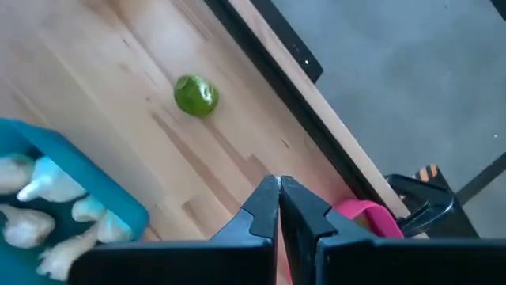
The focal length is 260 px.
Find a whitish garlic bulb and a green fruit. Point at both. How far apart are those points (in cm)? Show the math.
Whitish garlic bulb: at (28, 228), depth ≈ 27.2 cm
Green fruit: at (195, 93), depth ≈ 27.5 cm
Gap across the image ≈ 23.0 cm
Depth gap = 27.5 − 27.2 = 0.3 cm
Total distance = √(gap across the image² + depth gap²) = √(23.0² + 0.3²) = 23.0 cm
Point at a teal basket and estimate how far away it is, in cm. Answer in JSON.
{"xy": [32, 141], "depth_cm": 24.9}
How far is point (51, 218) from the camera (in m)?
0.298
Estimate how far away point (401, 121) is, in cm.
123.0
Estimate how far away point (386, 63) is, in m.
1.216
